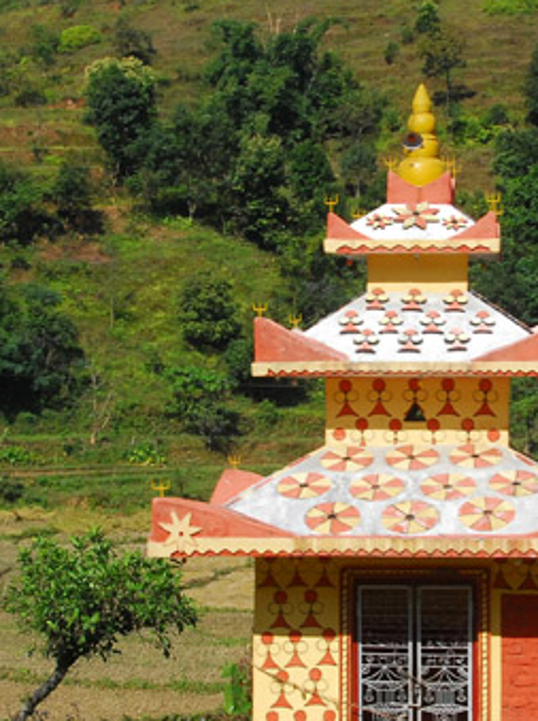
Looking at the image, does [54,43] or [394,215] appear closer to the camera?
[394,215]

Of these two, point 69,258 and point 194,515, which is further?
point 69,258

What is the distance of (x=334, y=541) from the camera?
35.4 feet

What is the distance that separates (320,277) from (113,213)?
36.7ft

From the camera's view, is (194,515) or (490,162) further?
(490,162)

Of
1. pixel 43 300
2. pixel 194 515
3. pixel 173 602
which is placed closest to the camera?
pixel 194 515

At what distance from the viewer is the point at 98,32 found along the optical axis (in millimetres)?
79461

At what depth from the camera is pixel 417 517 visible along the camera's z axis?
36.0 ft

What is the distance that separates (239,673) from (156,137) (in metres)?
44.6

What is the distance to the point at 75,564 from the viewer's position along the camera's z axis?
44.2ft

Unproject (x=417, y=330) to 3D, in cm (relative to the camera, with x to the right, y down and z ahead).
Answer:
(124, -25, 1200)

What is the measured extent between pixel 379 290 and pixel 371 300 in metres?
0.18

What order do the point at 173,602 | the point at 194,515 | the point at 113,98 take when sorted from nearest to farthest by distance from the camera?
the point at 194,515 < the point at 173,602 < the point at 113,98

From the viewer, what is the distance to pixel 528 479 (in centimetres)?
1137

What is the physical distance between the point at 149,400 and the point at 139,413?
0.67 meters

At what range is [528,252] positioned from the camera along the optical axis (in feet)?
169

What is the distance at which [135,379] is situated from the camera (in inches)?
1794

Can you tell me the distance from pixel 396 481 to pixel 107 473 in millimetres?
28674

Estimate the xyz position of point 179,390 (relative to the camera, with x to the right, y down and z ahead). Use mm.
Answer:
(-2682, 895, 43114)

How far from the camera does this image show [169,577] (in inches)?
533

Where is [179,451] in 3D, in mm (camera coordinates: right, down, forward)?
(-2588, 2650, 41576)

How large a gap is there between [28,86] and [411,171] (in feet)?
196

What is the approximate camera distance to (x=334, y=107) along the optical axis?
64.3 meters
